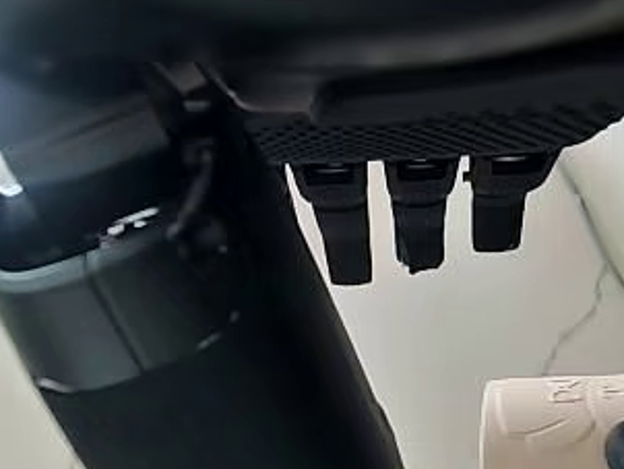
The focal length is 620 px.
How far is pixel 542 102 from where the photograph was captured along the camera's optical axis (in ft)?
0.218

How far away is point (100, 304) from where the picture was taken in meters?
0.064

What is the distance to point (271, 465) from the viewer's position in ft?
0.236

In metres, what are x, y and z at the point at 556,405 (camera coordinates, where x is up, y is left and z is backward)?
(-0.057, -0.081, -0.198)

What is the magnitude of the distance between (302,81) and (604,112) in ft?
0.110

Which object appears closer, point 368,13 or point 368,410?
point 368,13

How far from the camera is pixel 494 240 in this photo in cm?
16.2

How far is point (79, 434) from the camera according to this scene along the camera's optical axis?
7.4 centimetres

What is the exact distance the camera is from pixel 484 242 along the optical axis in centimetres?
16.3

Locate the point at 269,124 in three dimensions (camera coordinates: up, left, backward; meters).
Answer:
(0.012, 0.005, -0.075)

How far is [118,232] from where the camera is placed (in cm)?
6.5

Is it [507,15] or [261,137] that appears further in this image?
[261,137]

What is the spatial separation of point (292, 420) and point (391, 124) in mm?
37

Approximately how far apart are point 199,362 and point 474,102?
0.040 meters

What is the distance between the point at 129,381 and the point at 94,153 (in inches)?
0.94

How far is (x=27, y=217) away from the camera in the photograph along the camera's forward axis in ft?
0.232

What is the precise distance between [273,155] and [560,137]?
0.037m

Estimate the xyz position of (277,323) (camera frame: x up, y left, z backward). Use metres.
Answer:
(-0.010, 0.004, -0.071)

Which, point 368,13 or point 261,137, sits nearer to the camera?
point 368,13

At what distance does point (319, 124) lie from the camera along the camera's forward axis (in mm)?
74
